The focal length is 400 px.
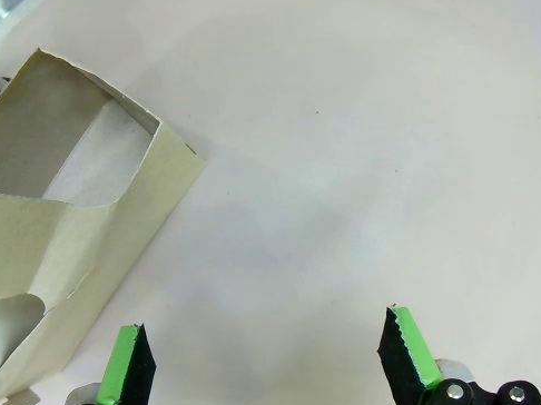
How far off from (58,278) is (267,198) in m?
0.128

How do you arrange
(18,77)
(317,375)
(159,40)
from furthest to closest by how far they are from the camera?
1. (159,40)
2. (317,375)
3. (18,77)

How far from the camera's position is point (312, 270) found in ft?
0.775

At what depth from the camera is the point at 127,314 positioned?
0.242m

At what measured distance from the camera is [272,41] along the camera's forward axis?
25.6 centimetres

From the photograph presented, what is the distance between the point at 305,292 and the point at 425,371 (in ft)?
0.453

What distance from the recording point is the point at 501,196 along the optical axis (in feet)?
0.757

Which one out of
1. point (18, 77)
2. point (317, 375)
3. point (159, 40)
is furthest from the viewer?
point (159, 40)

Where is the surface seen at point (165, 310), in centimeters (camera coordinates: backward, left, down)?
(-24.0, 6.6, 6.8)

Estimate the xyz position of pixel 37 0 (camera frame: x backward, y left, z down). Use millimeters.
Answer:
(-281, 200, -182)

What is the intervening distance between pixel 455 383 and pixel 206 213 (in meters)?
0.183

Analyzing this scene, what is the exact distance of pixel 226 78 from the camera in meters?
0.255

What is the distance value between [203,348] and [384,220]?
0.136 m

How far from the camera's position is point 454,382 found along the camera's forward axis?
91mm

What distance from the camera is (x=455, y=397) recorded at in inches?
3.36

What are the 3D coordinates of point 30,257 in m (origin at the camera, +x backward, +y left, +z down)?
(-0.142, 0.096, 0.021)

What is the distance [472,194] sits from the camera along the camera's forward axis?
23.3 centimetres

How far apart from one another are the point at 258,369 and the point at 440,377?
0.155 m

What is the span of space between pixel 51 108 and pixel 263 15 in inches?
5.99

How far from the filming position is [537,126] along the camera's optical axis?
234 mm

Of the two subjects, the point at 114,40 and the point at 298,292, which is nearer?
the point at 298,292

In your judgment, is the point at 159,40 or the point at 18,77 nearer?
the point at 18,77

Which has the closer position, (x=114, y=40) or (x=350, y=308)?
(x=350, y=308)
